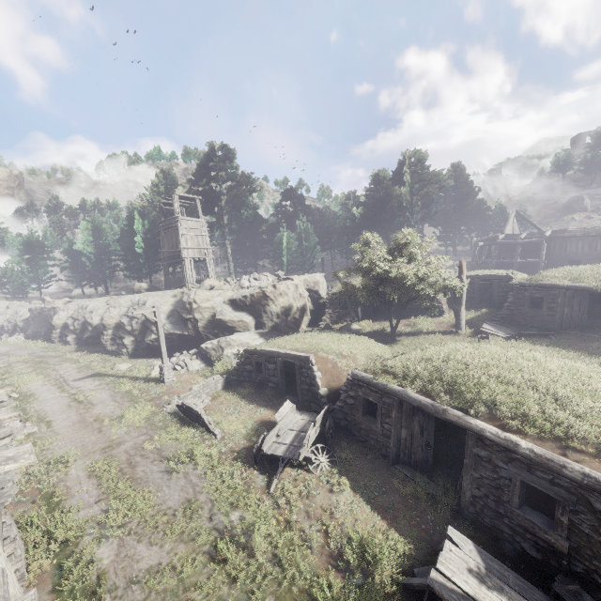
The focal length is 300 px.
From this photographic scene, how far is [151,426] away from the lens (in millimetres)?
13617

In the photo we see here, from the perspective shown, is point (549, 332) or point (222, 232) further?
point (222, 232)

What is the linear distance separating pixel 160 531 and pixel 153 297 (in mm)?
20189

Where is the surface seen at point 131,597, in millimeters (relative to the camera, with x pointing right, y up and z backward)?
(-3859, -6804, -6879)

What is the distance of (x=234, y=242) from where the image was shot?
42312 millimetres

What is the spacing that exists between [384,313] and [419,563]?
20.1 m

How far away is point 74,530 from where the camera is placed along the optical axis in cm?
856

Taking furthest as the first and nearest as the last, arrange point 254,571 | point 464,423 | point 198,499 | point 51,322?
point 51,322, point 198,499, point 464,423, point 254,571

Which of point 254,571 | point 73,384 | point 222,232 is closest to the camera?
point 254,571

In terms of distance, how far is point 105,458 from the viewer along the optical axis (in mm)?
11578

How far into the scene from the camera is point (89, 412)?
1509 cm

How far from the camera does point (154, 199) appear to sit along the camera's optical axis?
3744 cm

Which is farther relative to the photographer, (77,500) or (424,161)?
(424,161)

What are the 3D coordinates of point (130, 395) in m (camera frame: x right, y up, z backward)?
(-9.54, -5.34, -16.83)

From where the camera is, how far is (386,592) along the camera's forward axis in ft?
22.6

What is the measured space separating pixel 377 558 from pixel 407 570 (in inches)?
27.8

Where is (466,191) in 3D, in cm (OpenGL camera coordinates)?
(2763, 1824, -5009)

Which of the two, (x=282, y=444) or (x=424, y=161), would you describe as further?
(x=424, y=161)

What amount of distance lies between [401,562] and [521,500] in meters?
3.42

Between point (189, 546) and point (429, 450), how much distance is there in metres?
7.91

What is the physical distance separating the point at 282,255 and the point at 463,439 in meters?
29.6

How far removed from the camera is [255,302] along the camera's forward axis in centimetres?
2231

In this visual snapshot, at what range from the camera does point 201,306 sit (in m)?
22.0
